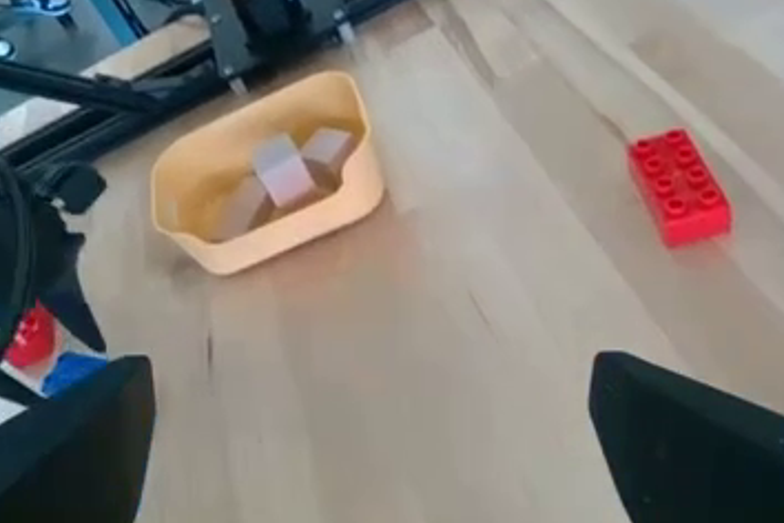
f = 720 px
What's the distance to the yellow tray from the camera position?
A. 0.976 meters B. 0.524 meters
B

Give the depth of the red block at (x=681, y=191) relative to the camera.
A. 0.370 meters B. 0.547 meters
A

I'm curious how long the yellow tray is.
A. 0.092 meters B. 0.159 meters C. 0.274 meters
B

